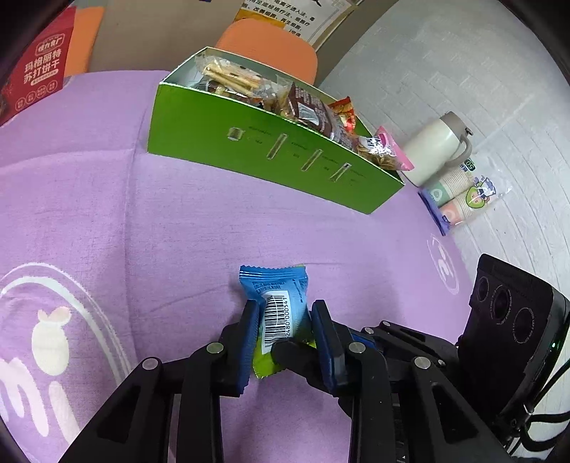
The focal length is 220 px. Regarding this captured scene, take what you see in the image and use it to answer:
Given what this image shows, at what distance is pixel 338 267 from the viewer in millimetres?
200

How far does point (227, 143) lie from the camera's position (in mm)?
163

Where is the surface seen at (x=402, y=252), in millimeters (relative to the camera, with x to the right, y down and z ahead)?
(170, 3, 289)

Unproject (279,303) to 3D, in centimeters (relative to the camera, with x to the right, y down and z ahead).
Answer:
(-0.4, 2.8, 11.3)

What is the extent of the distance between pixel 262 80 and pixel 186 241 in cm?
17.1

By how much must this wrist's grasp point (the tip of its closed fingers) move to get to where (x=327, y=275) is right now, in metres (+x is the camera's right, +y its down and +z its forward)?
(0.036, -0.013, 0.057)

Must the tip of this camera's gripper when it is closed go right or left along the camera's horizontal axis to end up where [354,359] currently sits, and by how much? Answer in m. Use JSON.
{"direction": "right", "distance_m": 0.025}

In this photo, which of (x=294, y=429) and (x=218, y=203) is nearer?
(x=294, y=429)

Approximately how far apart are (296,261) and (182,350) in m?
0.110

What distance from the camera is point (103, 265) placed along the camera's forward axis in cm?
9.8

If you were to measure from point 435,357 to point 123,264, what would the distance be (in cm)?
20.6

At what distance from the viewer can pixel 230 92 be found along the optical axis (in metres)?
0.155

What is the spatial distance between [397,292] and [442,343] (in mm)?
114

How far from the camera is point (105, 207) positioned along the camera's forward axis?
0.112 m

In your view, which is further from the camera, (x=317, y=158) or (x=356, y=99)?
(x=356, y=99)

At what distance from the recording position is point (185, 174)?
0.531ft

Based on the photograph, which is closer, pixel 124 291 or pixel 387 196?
pixel 124 291

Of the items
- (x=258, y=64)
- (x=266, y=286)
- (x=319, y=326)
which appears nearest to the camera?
(x=319, y=326)

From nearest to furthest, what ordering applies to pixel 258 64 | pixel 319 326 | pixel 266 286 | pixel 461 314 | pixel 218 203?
pixel 319 326
pixel 266 286
pixel 218 203
pixel 258 64
pixel 461 314

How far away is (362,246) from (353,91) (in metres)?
0.881

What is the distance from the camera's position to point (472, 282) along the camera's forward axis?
1.587 ft

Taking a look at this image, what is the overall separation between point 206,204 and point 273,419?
159 millimetres

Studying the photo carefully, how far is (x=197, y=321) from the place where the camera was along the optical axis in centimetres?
11.6

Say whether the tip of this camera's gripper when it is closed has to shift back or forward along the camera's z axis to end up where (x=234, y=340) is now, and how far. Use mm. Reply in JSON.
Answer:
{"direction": "back", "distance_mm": 49}

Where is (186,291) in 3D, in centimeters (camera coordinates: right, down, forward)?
(-6.0, 2.5, 12.1)

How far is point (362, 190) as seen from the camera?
0.235 m

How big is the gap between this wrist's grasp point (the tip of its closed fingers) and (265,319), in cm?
2.4
